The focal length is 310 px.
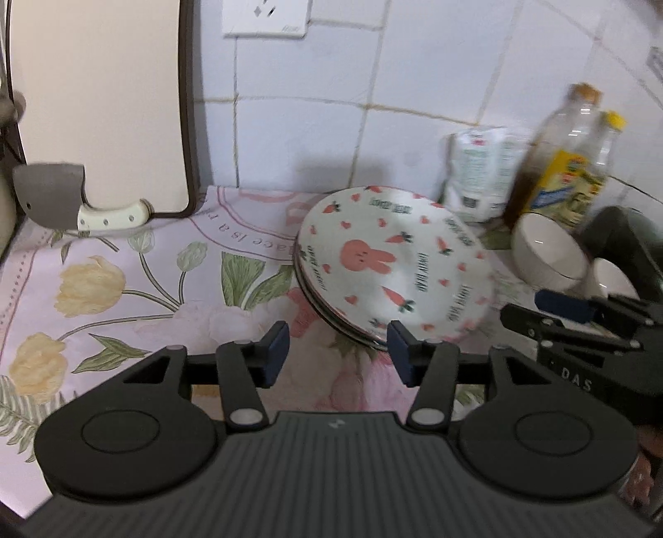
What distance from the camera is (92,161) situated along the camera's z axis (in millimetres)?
272

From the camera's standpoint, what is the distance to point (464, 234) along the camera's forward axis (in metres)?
0.33

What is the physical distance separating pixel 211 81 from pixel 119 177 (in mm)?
156

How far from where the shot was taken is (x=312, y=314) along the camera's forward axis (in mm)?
287

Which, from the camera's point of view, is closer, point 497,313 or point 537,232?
point 497,313

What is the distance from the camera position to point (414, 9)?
23.5cm

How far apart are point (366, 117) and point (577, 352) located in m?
0.32

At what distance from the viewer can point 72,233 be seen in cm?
29.4

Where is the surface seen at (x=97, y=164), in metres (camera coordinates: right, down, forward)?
(-0.281, -0.109, 0.276)

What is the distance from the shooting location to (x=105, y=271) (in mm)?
273

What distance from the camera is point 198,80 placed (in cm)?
27.8

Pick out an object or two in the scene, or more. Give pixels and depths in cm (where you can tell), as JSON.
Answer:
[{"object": "cleaver", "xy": [54, 199]}, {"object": "dark appliance", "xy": [626, 244]}, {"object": "cutting board", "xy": [104, 104], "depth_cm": 23.3}]

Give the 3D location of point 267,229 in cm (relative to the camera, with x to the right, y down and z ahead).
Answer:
(-7.6, -3.0, 34.8)

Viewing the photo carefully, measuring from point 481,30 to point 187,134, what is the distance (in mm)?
344

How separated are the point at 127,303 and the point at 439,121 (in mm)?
408

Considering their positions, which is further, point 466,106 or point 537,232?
point 537,232

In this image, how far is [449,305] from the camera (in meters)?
0.28
